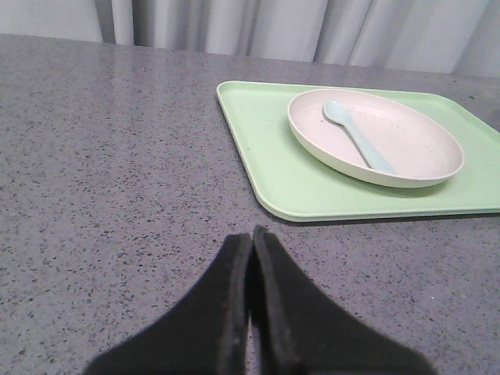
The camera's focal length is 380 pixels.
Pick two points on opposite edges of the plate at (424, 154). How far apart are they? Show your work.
Physical size ≈ 19.2 cm
Edge pixels: (287, 110), (461, 168)
Apparent size = √((461 - 287)² + (168 - 110)²) = 183 px
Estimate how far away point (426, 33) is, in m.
0.72
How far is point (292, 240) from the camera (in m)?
0.31
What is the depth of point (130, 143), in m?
0.38
